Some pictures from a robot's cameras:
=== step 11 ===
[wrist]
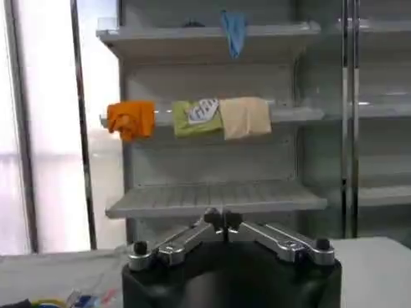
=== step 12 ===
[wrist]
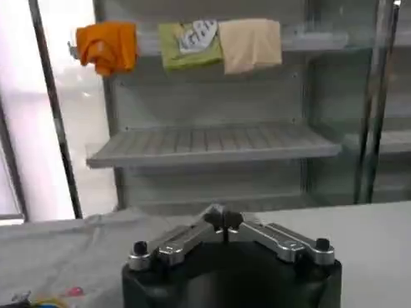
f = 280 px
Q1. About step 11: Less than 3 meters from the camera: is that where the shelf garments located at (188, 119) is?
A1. yes

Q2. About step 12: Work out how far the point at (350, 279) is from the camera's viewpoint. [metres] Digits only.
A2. 0.30

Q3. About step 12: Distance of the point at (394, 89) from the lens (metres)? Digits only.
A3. 1.28

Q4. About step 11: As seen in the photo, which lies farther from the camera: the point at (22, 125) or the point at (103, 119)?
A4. point at (22, 125)

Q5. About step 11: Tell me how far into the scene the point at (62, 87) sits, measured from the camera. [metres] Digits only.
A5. 1.73

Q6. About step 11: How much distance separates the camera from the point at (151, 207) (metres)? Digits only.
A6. 1.14

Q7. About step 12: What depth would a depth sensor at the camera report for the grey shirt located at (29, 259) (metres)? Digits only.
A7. 0.36

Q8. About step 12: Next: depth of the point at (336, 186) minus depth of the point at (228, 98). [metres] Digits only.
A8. -0.23

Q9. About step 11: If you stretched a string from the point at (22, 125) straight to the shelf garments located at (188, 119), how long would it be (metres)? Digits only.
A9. 1.25

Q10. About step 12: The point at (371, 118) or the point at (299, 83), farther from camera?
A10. point at (299, 83)

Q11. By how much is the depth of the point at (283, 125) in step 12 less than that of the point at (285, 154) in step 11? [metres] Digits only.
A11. 0.21

